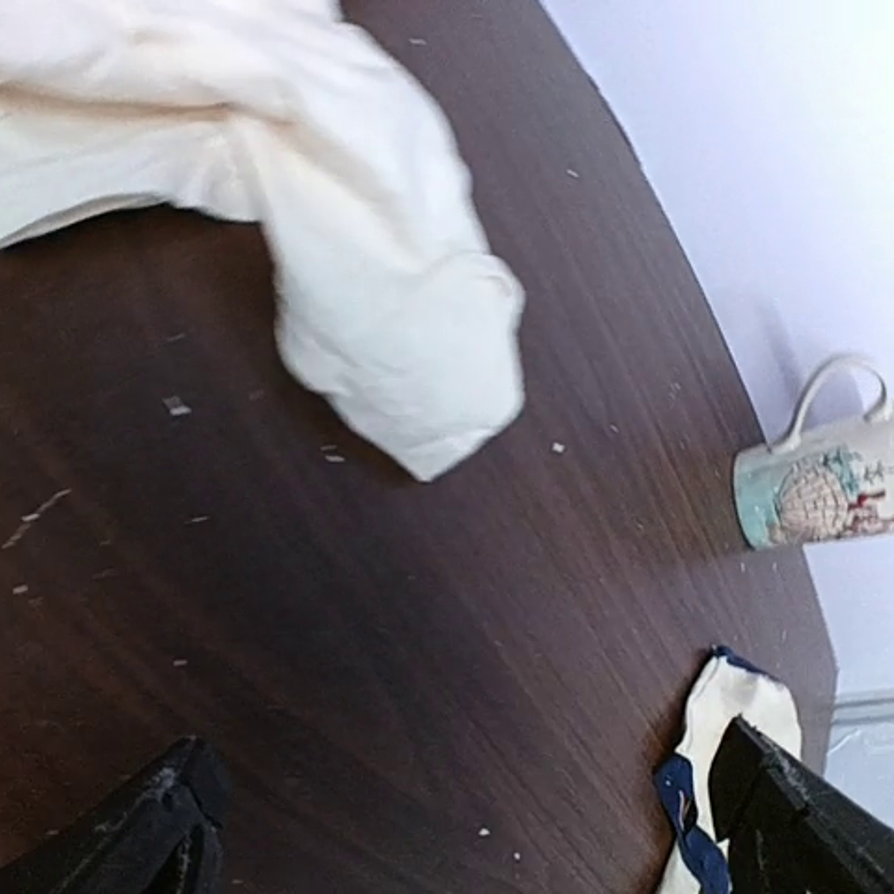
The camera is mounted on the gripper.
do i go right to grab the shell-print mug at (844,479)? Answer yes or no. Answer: Yes
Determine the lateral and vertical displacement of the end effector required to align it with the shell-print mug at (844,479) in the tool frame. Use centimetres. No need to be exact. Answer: Right: 24 centimetres, down: 8 centimetres
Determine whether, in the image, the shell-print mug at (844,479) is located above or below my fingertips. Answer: Above
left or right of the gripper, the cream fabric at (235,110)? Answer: Left
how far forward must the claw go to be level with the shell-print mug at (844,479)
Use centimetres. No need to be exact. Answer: 25 centimetres
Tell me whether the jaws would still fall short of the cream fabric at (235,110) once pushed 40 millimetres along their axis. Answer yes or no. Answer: Yes
